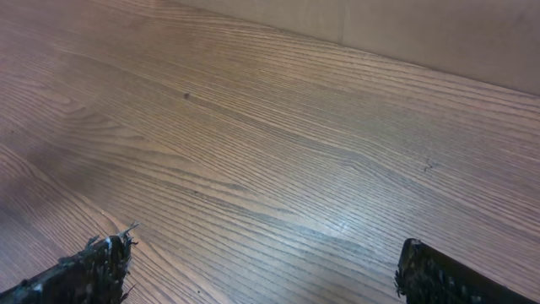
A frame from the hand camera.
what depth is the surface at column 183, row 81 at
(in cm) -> approximately 45.1 centimeters
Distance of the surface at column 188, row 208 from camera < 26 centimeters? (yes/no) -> no
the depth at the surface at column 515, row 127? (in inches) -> approximately 12.7 inches
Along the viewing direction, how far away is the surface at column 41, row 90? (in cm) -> approximately 51.3 centimeters
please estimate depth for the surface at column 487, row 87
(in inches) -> approximately 13.6 inches
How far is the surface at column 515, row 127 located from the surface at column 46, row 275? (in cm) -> approximately 43.5 centimeters
